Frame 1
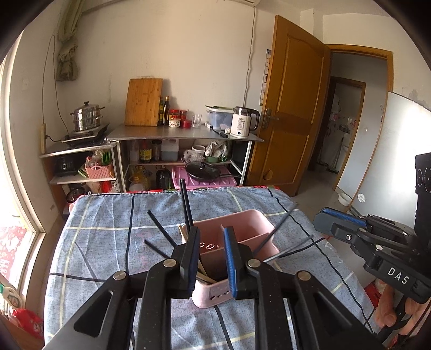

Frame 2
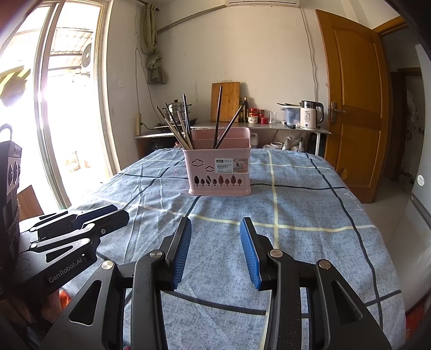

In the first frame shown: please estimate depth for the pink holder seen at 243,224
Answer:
11.9in
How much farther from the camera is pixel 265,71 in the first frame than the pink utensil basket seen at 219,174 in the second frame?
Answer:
39.1in
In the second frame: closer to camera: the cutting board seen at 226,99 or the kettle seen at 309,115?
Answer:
The kettle
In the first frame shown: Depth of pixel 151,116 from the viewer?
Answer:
50.3in
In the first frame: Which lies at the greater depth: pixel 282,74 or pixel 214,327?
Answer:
Pixel 282,74
